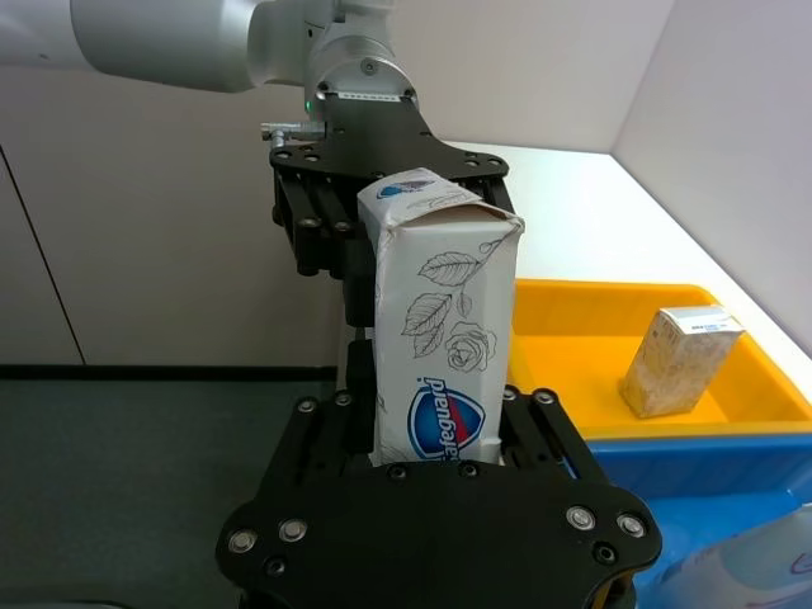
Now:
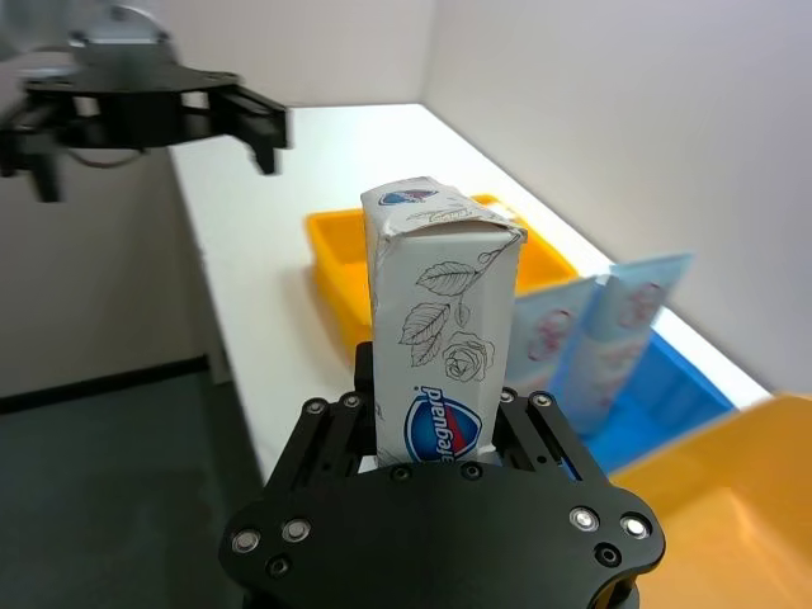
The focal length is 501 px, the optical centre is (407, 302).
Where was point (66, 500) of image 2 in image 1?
[187, 480]
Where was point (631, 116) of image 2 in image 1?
out of view
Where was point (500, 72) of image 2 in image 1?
[723, 136]
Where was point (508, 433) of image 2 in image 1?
on the gripper
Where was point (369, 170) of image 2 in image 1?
[547, 224]
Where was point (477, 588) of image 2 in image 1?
on the gripper
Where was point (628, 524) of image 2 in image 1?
on the gripper
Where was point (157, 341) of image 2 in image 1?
[293, 347]
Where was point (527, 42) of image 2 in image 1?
[771, 106]
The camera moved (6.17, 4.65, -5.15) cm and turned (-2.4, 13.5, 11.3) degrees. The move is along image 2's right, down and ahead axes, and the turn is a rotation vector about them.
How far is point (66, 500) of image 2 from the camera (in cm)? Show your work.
In image 1: (187, 480)
Lens distortion: small
Without the rotation = (187, 480) rotated by (2.4, -13.5, -11.3) degrees = (78, 536)
Parallax in y = 536 - 500 = 36 px
Pixels from centre = 536 - 302 = 234 px
Depth = (focal length * move down - pixels from centre * move ahead) / parallax = (501 * 4.65 - 234 * (-5.15)) / 36 = (2329.65 - (-1205.1)) / 36 = 3534.75 / 36 = 98.2 cm
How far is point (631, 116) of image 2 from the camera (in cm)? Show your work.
In image 1: out of view, so can't triangulate
Estimated depth ~ 60.6 cm
